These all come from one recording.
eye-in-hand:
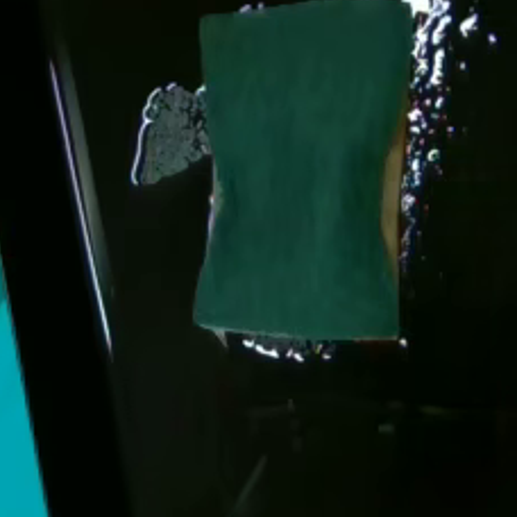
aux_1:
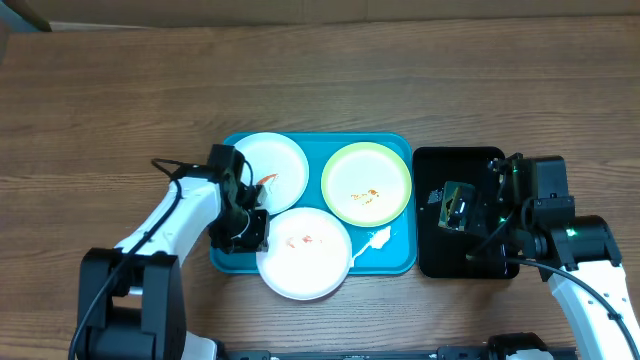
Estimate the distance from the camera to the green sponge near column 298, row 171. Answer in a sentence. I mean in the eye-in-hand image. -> I'd say 7.9 in.
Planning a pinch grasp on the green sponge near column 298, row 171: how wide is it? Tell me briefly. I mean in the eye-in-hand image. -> Around 2.0 in across.
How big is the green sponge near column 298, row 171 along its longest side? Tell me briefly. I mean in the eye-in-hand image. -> Estimated 3.6 in.
